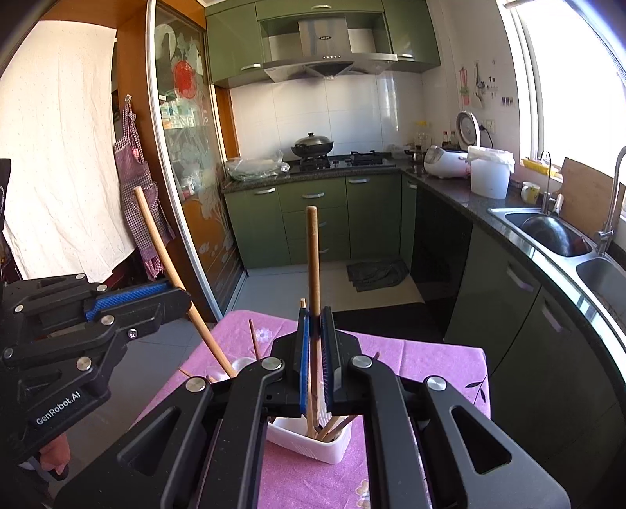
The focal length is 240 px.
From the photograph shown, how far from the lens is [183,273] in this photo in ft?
4.31

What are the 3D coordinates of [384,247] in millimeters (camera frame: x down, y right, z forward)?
(-85, 580, 1841)

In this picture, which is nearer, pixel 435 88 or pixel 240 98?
pixel 435 88

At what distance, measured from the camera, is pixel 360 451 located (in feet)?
0.85

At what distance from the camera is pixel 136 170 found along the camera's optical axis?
37.17 inches

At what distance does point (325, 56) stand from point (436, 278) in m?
1.58

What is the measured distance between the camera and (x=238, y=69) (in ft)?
4.26

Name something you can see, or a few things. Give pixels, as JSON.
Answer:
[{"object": "darker handle", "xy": [313, 255]}]

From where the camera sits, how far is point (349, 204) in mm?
1662

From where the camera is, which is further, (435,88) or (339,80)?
(339,80)

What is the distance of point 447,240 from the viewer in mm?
997

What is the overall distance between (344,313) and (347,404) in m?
1.50

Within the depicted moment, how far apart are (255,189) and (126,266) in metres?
1.25

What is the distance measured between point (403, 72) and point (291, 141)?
123.5 centimetres

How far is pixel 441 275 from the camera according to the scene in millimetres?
1116

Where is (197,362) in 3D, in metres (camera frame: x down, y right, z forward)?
(0.221, -0.242, 0.439)

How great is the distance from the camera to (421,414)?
0.204ft
